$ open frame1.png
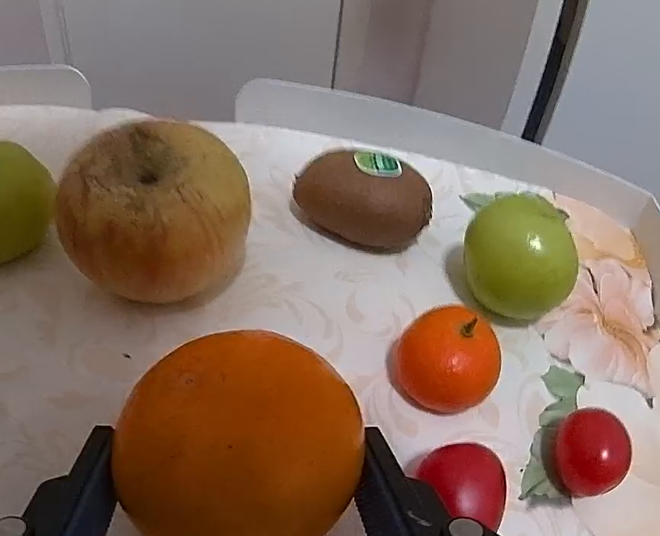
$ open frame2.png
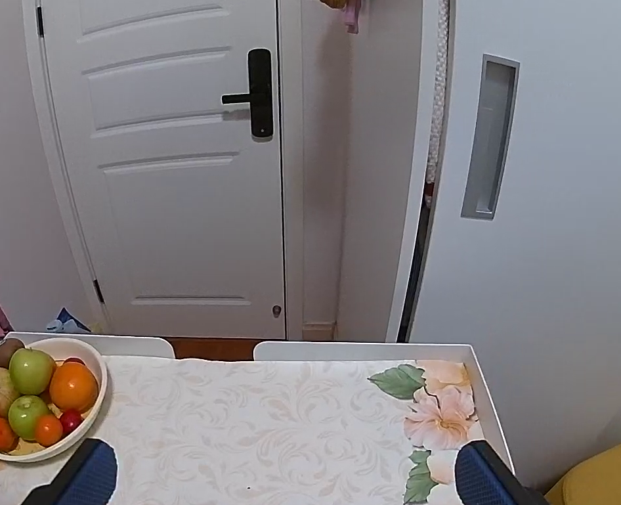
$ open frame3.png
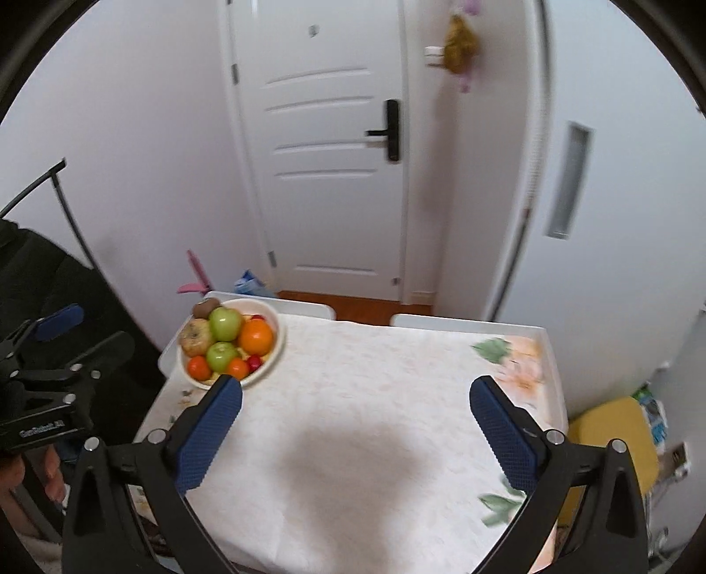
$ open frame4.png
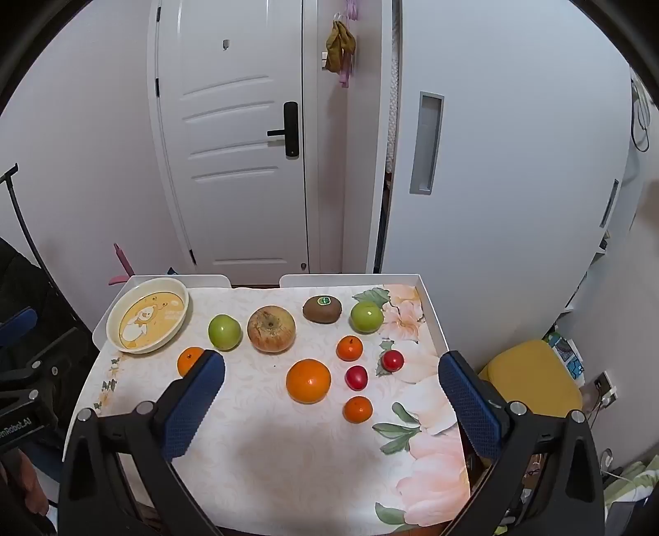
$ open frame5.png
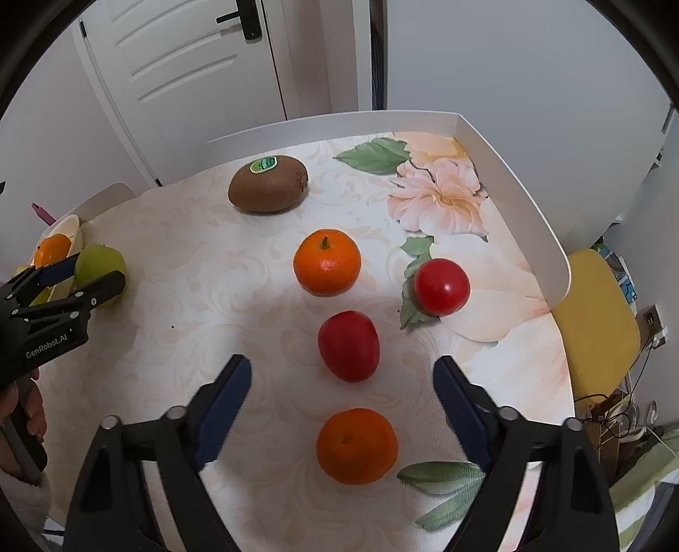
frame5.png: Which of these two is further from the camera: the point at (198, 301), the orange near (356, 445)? the point at (198, 301)
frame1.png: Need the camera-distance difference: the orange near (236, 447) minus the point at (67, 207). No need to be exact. -5 cm
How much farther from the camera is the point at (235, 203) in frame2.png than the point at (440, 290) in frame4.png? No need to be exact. 70 cm
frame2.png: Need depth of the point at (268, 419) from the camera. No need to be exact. 41 cm
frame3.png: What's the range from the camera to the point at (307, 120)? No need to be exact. 97 cm
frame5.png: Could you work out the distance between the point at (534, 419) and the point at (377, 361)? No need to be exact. 10 cm
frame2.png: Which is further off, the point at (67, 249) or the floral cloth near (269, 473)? the point at (67, 249)
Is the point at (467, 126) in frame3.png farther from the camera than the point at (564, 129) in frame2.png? yes
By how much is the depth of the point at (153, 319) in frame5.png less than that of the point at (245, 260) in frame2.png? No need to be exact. 125 cm
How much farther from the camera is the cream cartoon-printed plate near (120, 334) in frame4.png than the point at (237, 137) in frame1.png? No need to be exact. 10 cm
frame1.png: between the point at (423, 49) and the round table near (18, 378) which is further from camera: the point at (423, 49)
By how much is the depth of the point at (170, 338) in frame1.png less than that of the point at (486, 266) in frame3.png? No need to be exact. 33 cm
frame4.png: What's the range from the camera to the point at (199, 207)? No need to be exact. 124 cm
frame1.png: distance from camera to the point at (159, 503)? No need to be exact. 8 cm
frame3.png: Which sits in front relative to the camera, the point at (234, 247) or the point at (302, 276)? the point at (234, 247)
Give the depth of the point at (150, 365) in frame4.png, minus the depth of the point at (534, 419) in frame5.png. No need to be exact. 23 cm
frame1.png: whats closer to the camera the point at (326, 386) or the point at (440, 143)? the point at (326, 386)
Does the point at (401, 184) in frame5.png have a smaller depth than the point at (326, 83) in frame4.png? yes
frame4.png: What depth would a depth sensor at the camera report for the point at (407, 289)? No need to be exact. 48 cm
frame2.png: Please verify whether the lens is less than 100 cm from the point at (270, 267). no
